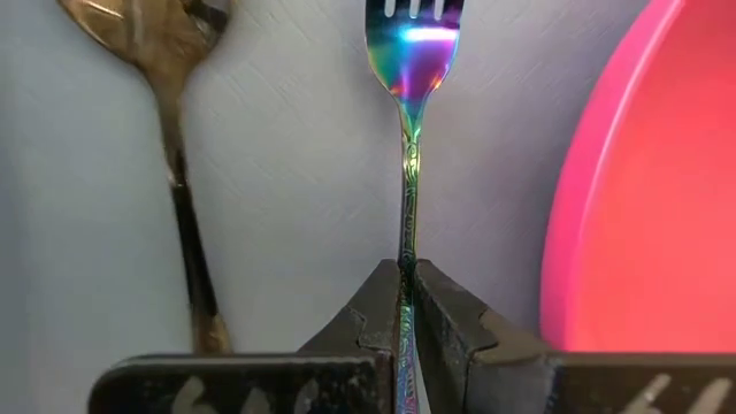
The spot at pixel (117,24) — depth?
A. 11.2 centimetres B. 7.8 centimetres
B. 7.8 centimetres
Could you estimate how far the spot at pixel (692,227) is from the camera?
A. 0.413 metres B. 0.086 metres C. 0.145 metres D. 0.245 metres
C. 0.145 metres
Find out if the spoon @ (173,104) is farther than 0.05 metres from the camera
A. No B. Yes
B. Yes
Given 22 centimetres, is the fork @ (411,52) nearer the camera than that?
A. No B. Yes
B. Yes
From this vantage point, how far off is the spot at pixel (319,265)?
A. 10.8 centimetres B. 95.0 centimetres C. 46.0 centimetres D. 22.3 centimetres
A. 10.8 centimetres
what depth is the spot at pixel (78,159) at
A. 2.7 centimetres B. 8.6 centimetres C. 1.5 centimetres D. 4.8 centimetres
B. 8.6 centimetres
